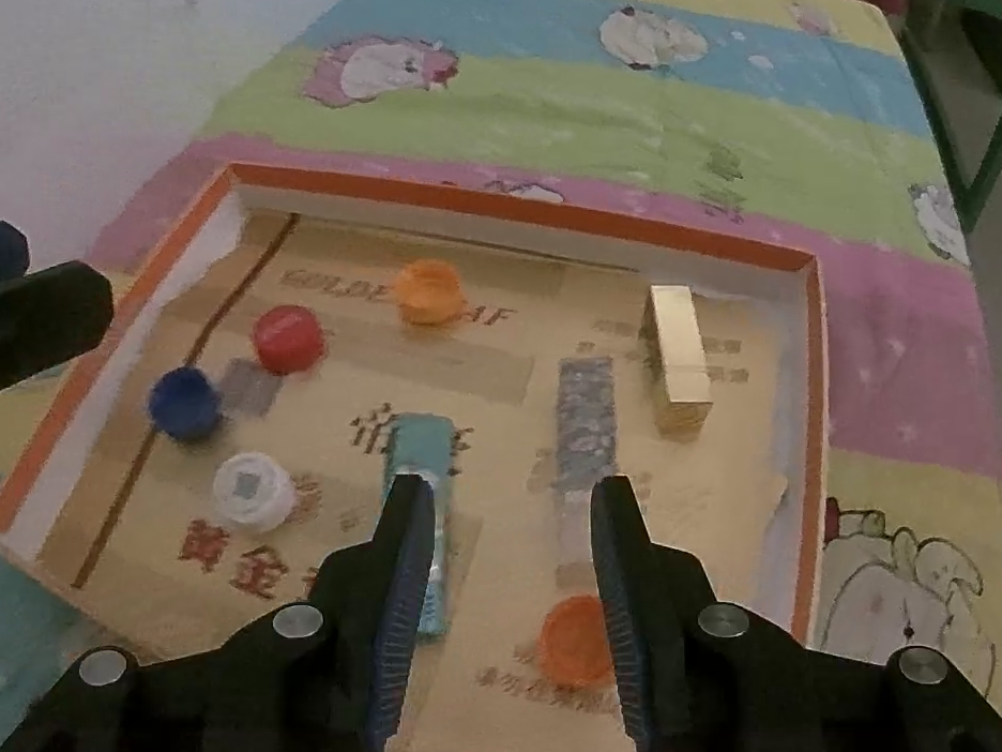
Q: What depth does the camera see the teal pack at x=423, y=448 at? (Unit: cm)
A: Around 23.5 cm.
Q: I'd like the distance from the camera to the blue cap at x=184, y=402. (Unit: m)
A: The camera is 0.247 m from the blue cap at x=184, y=402.
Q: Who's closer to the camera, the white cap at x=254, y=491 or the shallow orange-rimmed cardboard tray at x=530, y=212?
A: The white cap is nearer the lens.
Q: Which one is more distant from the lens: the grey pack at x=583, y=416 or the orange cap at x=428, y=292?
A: Probably the orange cap.
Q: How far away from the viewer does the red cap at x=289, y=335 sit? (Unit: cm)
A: It's roughly 26.5 cm from the lens.
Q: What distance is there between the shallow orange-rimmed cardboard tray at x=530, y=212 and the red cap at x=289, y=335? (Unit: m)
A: About 0.120 m.
